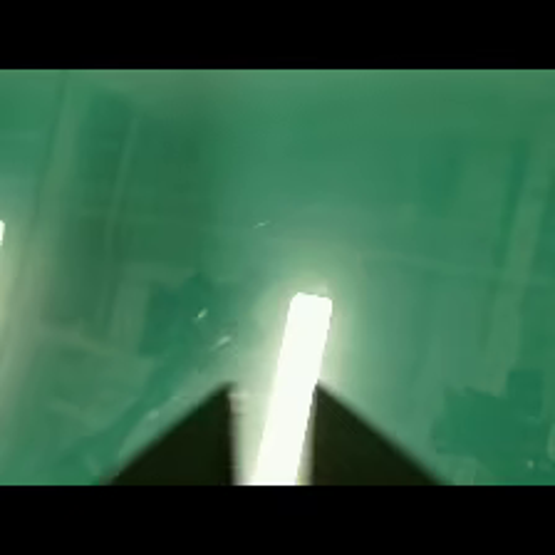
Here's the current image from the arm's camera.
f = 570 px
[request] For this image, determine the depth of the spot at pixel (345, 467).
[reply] About 12.2 cm.
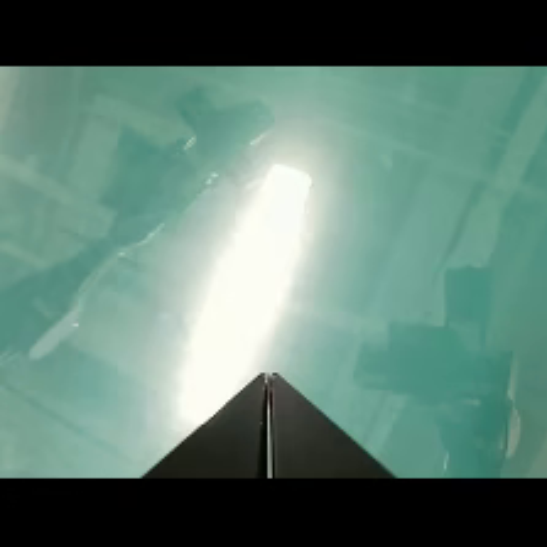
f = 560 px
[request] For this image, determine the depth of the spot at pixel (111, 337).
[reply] About 33.5 cm.
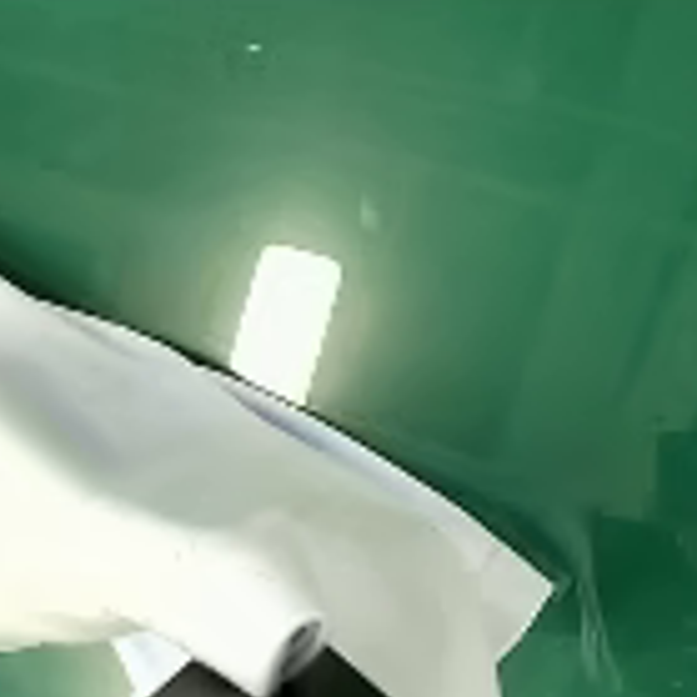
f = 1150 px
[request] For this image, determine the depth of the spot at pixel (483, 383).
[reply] About 36.1 cm.
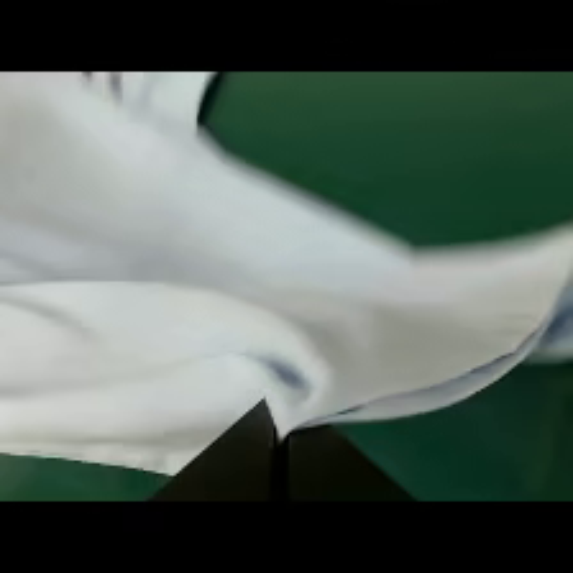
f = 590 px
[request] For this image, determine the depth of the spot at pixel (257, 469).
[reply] About 11.7 cm.
